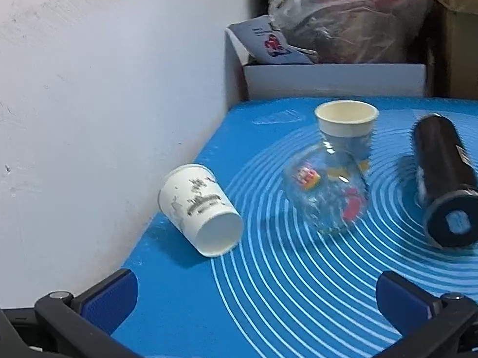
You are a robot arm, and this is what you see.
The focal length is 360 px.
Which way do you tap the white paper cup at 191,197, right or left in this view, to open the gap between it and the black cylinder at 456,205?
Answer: left
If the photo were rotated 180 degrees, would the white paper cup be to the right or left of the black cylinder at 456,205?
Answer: right
